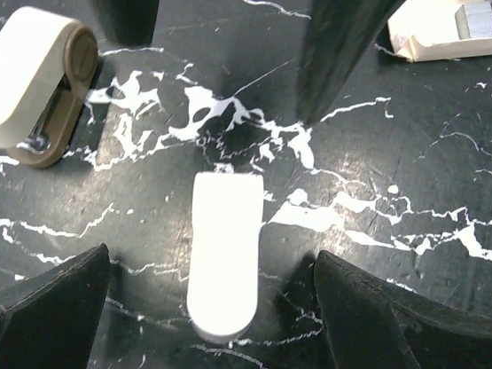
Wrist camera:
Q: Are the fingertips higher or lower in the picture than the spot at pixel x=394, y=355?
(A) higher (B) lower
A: A
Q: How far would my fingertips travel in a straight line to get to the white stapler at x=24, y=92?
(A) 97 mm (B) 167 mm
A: A
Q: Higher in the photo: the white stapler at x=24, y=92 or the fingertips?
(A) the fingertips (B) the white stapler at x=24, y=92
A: B
